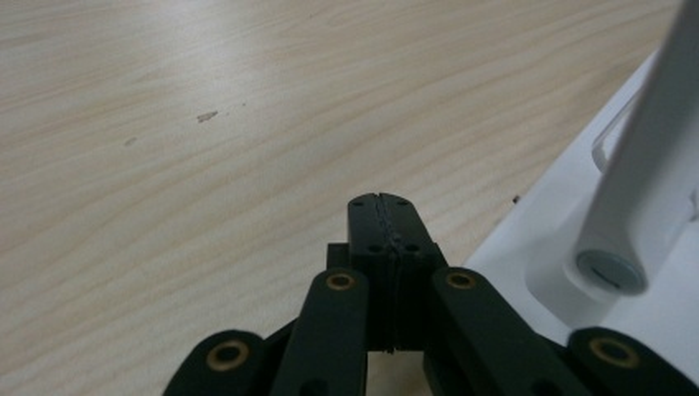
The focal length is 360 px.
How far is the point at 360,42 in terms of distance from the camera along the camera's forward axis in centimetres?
18.6

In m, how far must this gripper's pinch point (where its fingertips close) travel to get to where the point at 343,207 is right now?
0.027

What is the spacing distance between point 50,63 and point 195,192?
115mm

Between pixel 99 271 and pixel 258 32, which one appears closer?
pixel 99 271

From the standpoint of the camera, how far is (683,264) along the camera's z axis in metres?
0.127

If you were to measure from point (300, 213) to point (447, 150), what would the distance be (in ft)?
0.220

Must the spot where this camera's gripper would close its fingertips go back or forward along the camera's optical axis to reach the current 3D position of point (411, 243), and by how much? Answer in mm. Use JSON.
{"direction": "back", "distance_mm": 33}

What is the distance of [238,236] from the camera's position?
0.131 m

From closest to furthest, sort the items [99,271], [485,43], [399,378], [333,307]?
[333,307] < [399,378] < [99,271] < [485,43]

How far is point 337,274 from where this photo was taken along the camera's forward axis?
0.073 metres

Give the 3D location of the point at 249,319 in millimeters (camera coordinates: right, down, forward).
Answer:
(-32, 39, 116)

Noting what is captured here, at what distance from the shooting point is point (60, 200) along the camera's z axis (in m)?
0.137

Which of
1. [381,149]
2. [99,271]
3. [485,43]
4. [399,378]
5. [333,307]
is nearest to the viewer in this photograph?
[333,307]

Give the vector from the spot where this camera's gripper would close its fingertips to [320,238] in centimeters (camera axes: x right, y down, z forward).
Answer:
(-2.0, 0.7, 1.7)

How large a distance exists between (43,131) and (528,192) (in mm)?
206

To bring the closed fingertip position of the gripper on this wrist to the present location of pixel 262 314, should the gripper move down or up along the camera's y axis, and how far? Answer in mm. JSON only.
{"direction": "down", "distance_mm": 31}

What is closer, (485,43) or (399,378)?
(399,378)

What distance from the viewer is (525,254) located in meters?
0.129

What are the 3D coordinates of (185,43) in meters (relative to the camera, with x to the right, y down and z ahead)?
(-0.085, -0.080, 0.185)

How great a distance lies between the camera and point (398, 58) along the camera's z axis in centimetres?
18.0

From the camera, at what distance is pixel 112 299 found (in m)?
0.119

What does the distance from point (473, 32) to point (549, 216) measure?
4.40 inches

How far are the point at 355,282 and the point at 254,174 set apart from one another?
8.8cm

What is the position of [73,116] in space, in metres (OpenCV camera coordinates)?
(-0.124, -0.037, 0.159)

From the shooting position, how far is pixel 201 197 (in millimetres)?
139

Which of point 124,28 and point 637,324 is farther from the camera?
point 124,28

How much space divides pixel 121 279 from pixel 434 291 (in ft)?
0.358
